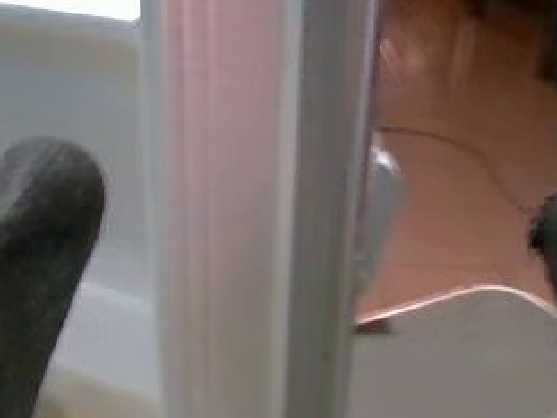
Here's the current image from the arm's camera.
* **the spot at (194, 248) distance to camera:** 0.268m
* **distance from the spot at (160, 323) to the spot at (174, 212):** 0.050m
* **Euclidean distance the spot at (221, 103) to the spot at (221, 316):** 0.087m
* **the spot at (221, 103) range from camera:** 0.242m
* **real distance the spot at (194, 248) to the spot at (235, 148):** 0.043m
